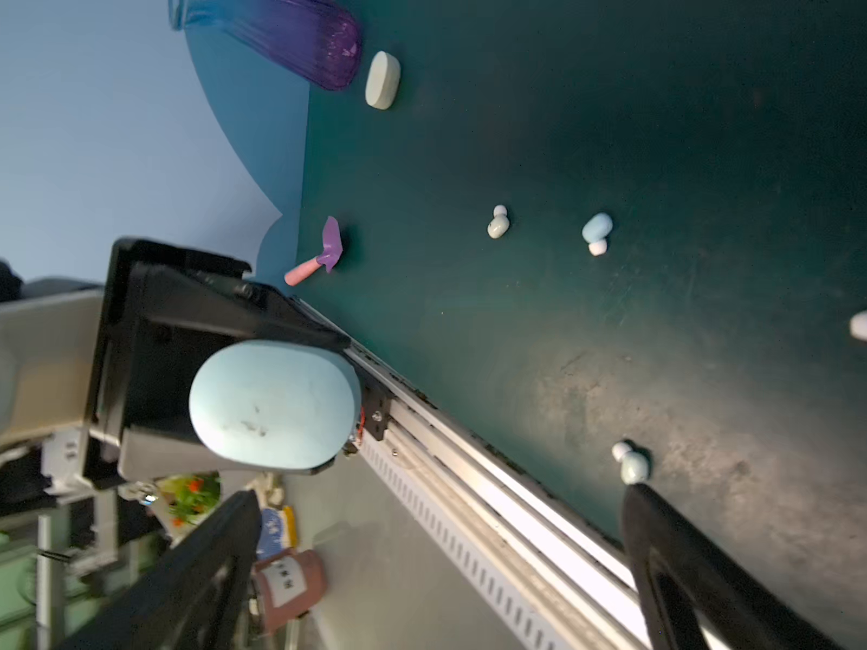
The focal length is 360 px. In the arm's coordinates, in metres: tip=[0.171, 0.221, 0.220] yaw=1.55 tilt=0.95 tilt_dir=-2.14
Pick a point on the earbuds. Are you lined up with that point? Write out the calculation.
Earbuds: pixel (597, 232)
Going straight down, the gripper lands at: (692, 385)
Error right in the image ≈ -0.056 m
Error up in the image ≈ 0.095 m
Image right, in the arm's axes = (cos(yaw), sin(yaw)) = (cos(1.55), sin(1.55)) = (0.021, 1.000)
Image up, in the arm's axes = (-sin(yaw), cos(yaw)) = (-1.000, 0.021)
Move = error right × image right + error up × image up = -0.056 × (0.021, 1.000) + 0.095 × (-1.000, 0.021) = (-0.096, -0.054) m
Goal = tip + move = (0.171, 0.221) + (-0.096, -0.054) = (0.075, 0.167) m
Distance to move = √((-0.096)² + (-0.054)²) = 0.110 m
Lined up (within 0.02 m)? 0.110 ≥ 0.02, so no
